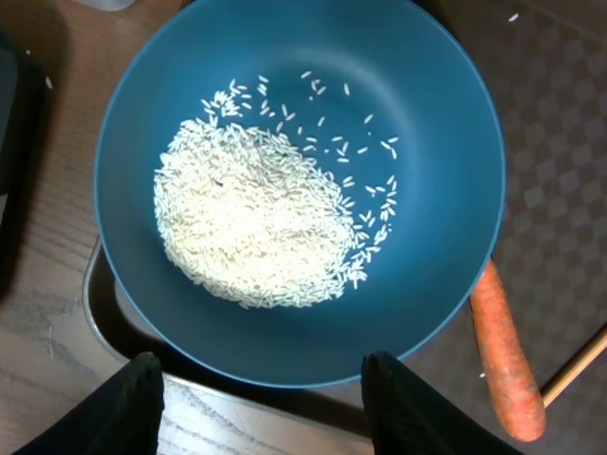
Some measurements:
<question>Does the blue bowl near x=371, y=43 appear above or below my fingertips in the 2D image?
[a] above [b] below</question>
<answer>[a]</answer>
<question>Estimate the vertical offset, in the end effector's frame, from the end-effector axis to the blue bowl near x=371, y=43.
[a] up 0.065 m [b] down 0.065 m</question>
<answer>[a]</answer>
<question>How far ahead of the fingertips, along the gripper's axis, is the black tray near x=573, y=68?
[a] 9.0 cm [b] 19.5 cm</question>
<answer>[b]</answer>
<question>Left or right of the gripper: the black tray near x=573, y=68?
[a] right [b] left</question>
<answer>[a]</answer>
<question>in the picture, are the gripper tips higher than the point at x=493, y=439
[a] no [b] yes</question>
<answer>[b]</answer>
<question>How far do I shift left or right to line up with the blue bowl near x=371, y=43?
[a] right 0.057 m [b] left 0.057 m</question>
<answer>[a]</answer>
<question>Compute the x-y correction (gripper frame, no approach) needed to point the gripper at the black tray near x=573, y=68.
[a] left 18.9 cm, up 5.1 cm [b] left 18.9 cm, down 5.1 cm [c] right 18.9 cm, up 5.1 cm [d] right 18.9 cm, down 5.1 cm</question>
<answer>[c]</answer>
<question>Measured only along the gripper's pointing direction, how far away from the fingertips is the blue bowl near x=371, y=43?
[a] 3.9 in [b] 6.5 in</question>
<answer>[b]</answer>
